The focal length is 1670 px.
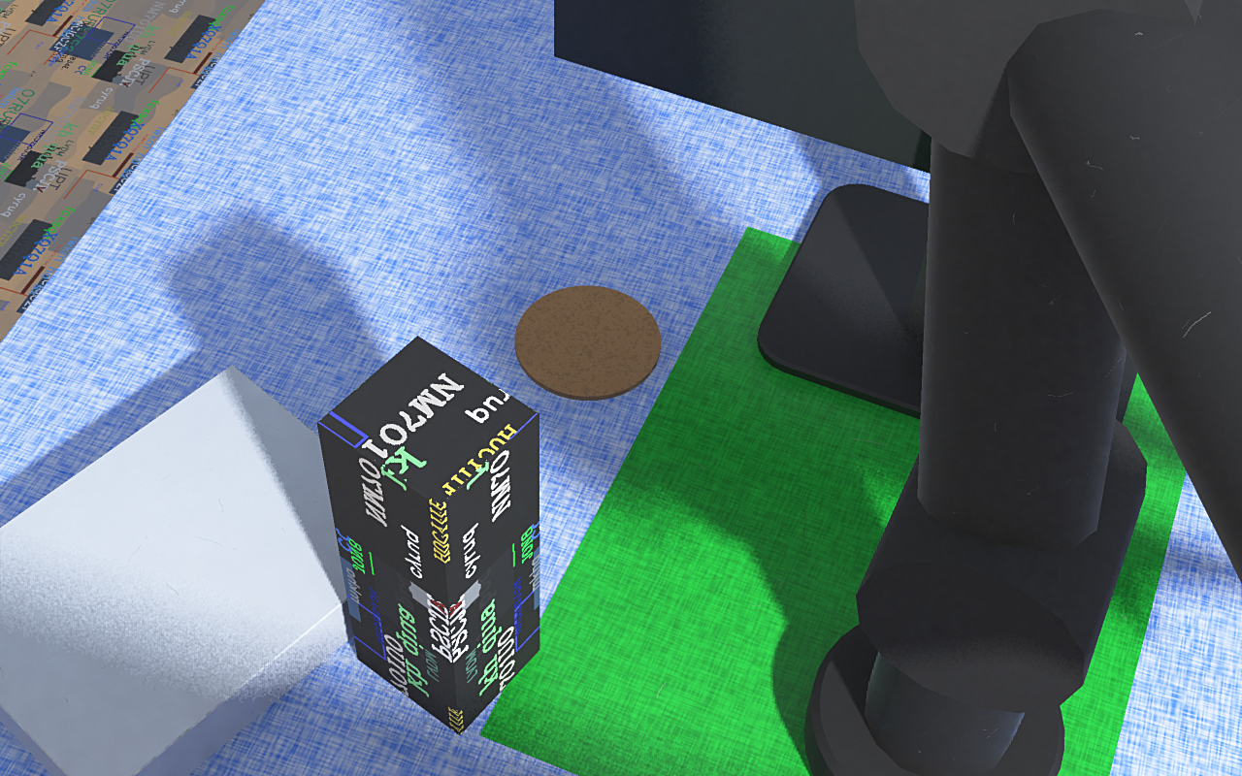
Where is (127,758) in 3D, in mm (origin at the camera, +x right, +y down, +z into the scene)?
(-234, 175, 789)

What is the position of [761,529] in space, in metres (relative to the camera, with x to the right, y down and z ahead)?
(0.078, 0.079, 0.929)

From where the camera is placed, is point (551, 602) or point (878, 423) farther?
point (878, 423)

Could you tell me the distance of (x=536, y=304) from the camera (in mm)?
1024

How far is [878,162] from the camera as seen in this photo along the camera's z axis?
1.122 metres

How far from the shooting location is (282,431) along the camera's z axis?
3.001 feet

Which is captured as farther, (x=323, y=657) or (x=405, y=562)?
(x=323, y=657)

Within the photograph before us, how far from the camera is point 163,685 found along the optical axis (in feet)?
2.671

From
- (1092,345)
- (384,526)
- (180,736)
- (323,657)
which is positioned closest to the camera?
(1092,345)

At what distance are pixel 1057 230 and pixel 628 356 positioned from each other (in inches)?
19.41

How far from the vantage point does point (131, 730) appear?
0.798 metres

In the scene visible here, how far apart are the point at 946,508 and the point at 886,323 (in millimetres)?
375

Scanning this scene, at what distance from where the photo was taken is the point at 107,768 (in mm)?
785

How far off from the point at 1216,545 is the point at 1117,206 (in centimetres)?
55.4

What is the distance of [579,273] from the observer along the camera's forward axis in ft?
3.437

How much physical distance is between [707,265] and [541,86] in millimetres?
199

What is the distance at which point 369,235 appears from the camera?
1.062 m
